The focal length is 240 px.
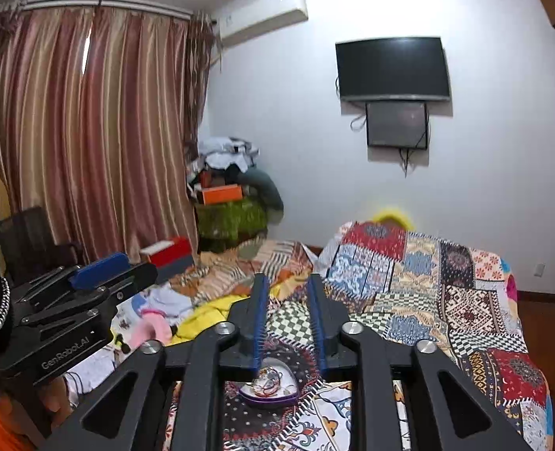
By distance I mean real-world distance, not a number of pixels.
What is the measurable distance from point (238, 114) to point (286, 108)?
1.618ft

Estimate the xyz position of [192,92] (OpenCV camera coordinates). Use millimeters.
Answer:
(-790, -1218, 1900)

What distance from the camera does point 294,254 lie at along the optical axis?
48.71 inches

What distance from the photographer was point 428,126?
1206 mm

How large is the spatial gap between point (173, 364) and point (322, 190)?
1.774 metres

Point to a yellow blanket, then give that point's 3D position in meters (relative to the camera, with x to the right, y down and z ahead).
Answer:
(209, 312), at (-0.191, 0.242, 0.630)

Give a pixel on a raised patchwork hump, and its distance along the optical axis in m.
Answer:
(374, 253), 0.822 m

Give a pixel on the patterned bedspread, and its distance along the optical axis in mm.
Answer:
[429, 296], 622 mm

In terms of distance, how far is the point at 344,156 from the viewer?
159.6 centimetres

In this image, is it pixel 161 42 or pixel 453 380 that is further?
pixel 161 42

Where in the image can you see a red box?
[169, 255]

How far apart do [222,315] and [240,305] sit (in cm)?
59.2

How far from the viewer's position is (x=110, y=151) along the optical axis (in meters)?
1.428

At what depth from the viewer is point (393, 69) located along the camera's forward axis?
3.804ft

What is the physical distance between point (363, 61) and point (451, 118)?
67.1 centimetres

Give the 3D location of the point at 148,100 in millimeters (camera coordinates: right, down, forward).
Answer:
(-1051, -1006, 1579)

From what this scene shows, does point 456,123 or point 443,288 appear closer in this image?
point 443,288

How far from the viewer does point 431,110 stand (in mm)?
1160

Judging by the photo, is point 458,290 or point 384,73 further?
point 384,73

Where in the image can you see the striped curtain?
(87, 139)

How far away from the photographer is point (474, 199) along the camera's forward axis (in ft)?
3.804

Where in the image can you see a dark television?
(392, 68)

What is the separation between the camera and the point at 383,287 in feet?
2.332
